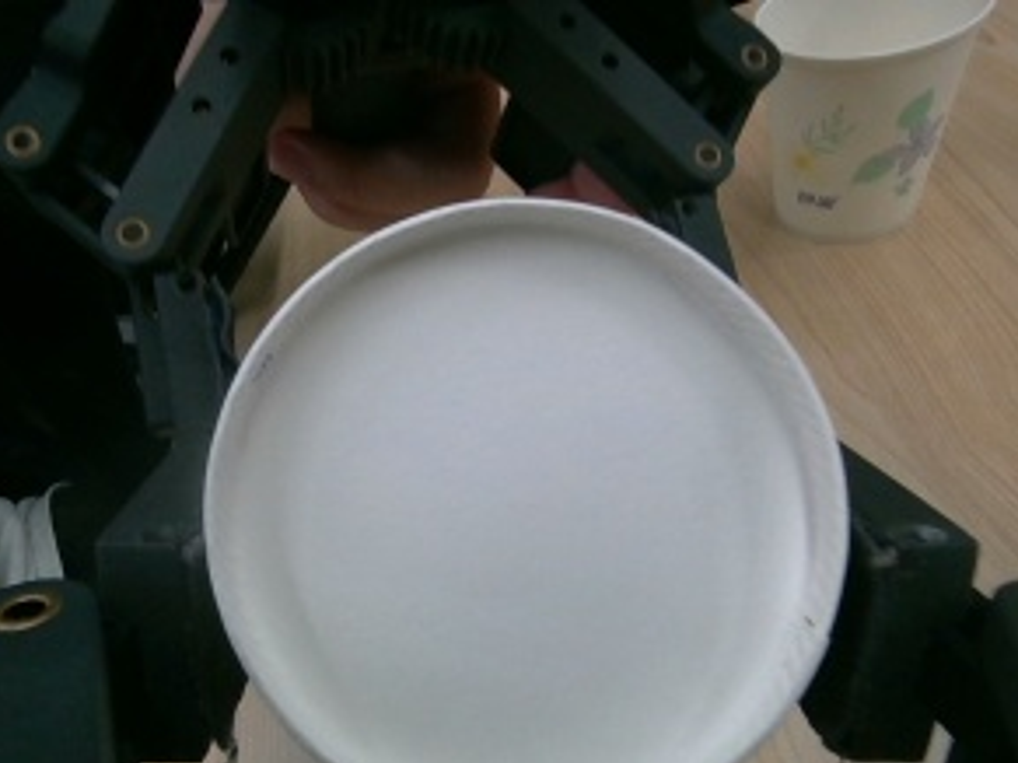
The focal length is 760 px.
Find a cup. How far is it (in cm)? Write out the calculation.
Pixel: (529, 509)
Edges: (298, 293), (751, 746)
Size in the image = √((751 − 298)² + (746 − 293)²) = 641 px
Physical size ≈ 5.8 cm
Distance = focal length × physical size / size in the image = 760 × 5.8 / 641 = 6.9 cm
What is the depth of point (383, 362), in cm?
7.2
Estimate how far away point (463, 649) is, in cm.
6.9
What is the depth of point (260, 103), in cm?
12.9
